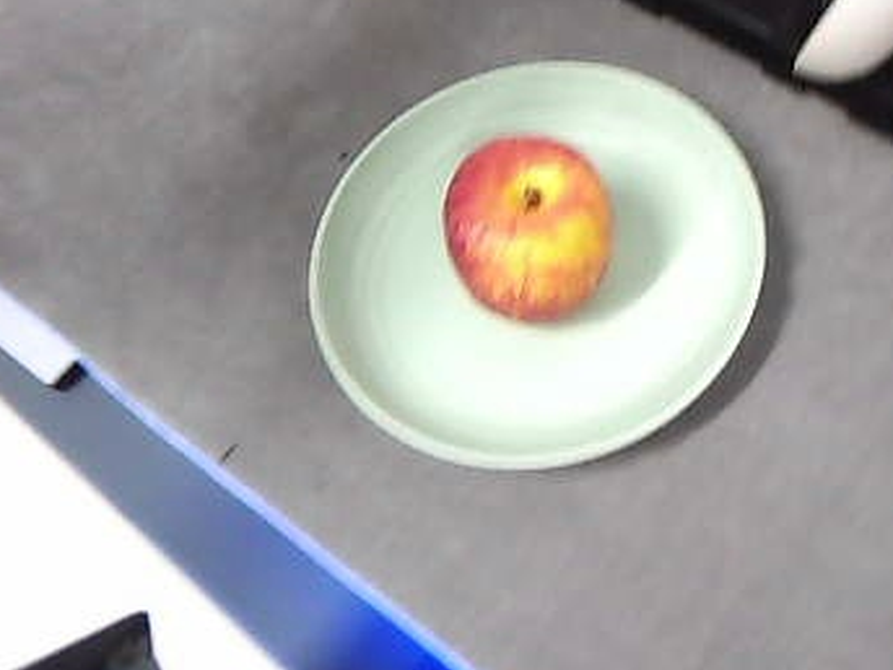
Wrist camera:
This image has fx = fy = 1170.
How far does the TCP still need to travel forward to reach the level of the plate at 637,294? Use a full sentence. The gripper's remaining advance to be level with the plate at 637,294 is 0.382 m.
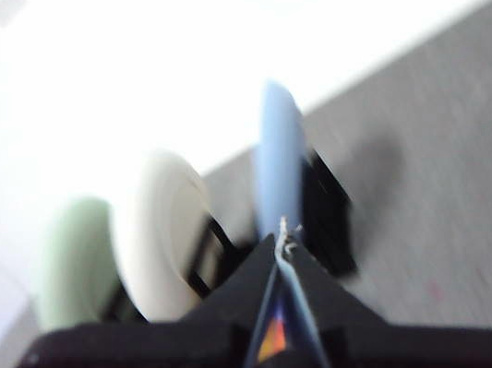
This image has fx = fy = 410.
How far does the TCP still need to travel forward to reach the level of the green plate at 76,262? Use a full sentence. The gripper's remaining advance to be level with the green plate at 76,262 is 0.289 m.
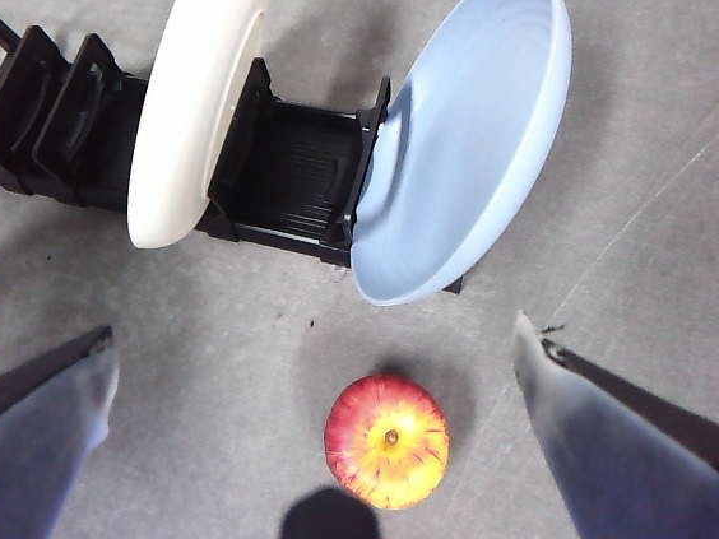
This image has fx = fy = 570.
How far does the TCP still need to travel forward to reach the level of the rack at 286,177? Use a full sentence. The gripper's remaining advance to be level with the rack at 286,177 is 0.304 m.
